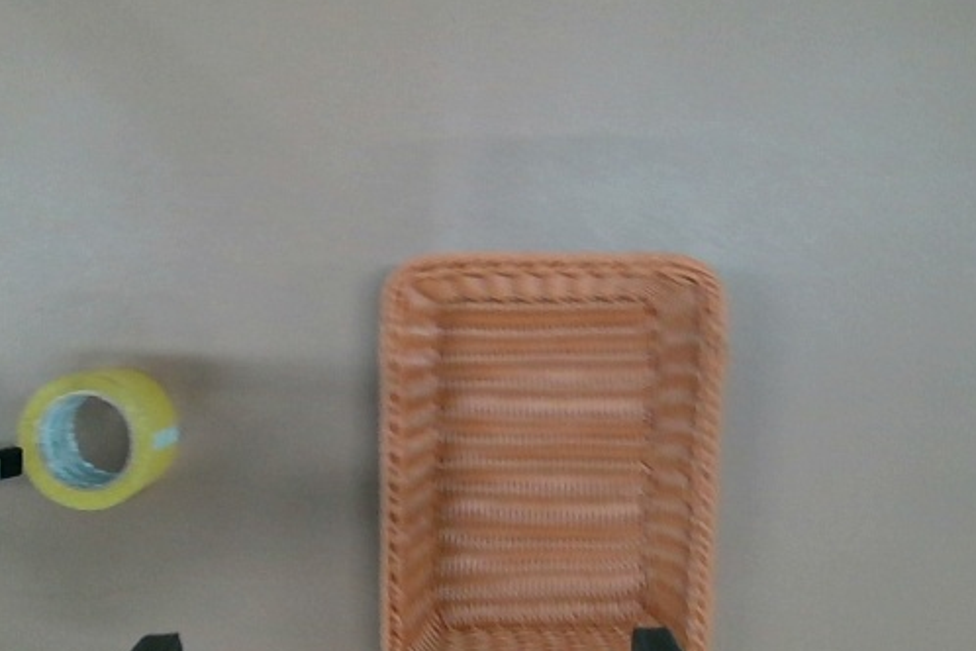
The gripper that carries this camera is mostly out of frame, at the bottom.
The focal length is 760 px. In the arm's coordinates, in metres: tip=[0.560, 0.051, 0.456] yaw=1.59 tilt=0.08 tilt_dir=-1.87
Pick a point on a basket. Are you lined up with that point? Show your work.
Basket: pixel (553, 379)
Where the gripper would land: (482, 391)
Error right in the picture: about 0.057 m
Error up in the picture: about 0.010 m
Picture right, in the arm's axes = (cos(yaw), sin(yaw)) = (cos(1.59), sin(1.59)) = (-0.019, 1.000)
Picture up, in the arm's axes = (-sin(yaw), cos(yaw)) = (-1.000, -0.019)
Move = error right * picture right + error up * picture up = 0.057 * (-0.019, 1.000) + 0.010 * (-1.000, -0.019) = (-0.011, 0.057) m
Target = tip + move = (0.560, 0.051) + (-0.011, 0.057) = (0.549, 0.108) m
Distance to move = sqrt((-0.011)^2 + 0.057^2) = 0.058 m
Lined up (within 0.02 m)? 0.058 >= 0.02, so no
